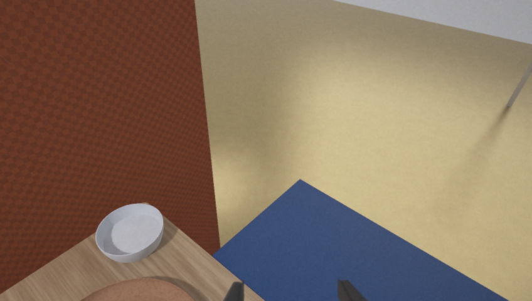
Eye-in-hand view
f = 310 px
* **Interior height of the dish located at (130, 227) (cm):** 2.4 cm
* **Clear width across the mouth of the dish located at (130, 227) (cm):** 10.6 cm
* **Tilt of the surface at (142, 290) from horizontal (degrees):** 30 degrees
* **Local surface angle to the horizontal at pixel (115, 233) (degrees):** 0 degrees
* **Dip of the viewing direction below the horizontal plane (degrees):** 39 degrees
